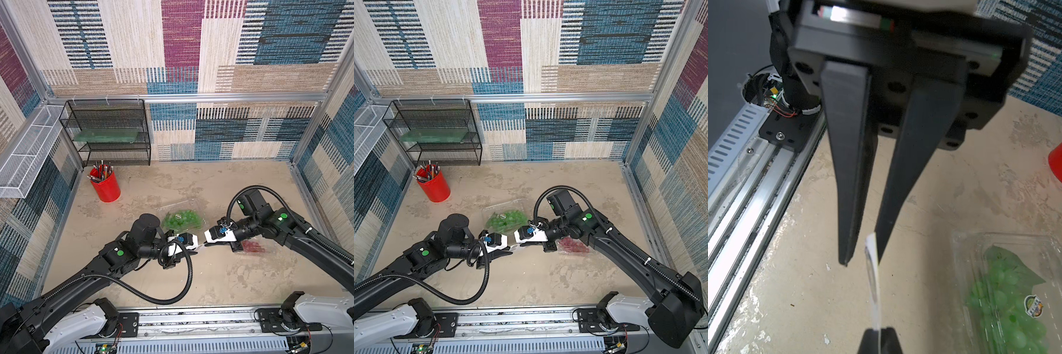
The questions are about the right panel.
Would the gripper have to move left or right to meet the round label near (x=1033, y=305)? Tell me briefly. For the round label near (x=1033, y=305), it's right.
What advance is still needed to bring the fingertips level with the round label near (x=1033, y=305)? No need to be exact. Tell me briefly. About 13 centimeters, forward only.
